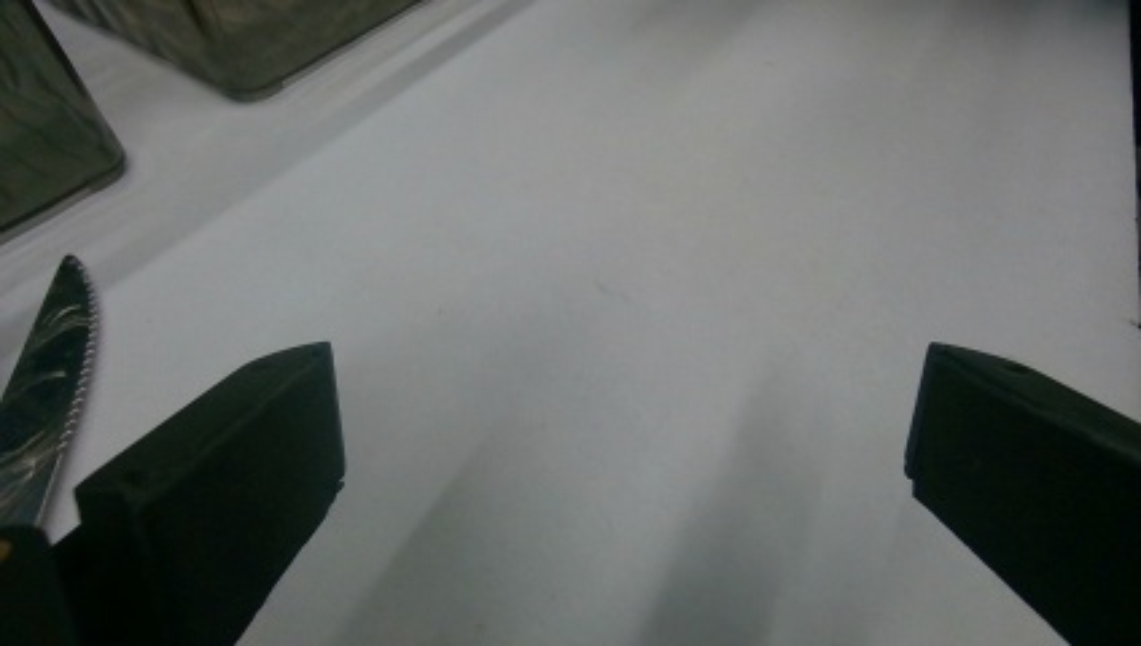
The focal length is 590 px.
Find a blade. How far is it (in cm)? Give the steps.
Location: (41, 405)
Edges: (11, 380), (81, 408)
Apparent size = √((81 - 11)² + (408 - 380)²) = 75 px
True size ≈ 1.6 cm
Distance from the camera = focal length × true size / apparent size = 590 × 1.6 / 75 = 12.6 cm
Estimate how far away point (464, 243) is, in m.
0.160
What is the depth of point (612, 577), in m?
0.114
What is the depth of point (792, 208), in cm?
18.1
